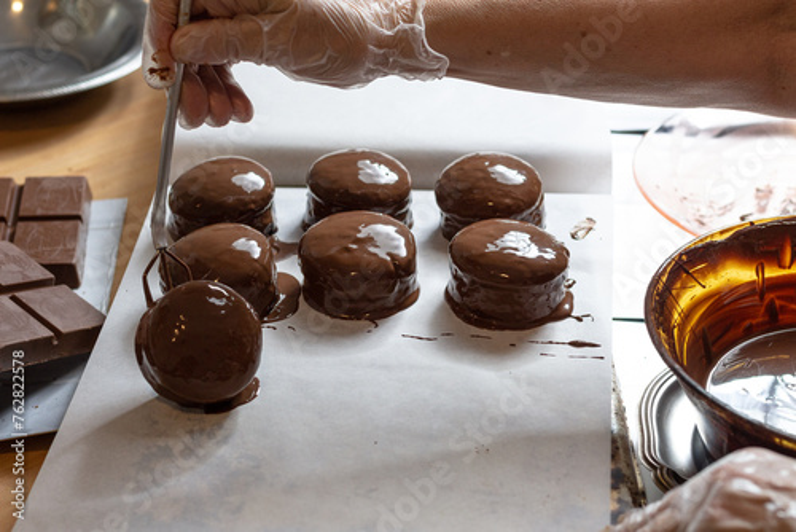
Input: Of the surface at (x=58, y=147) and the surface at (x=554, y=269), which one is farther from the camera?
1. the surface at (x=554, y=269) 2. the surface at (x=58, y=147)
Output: 2
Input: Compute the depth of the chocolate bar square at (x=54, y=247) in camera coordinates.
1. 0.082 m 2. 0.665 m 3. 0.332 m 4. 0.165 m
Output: 2
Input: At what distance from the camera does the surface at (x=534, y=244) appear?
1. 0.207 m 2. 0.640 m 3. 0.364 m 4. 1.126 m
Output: 2
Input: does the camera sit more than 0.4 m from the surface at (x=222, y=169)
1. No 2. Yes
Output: 2
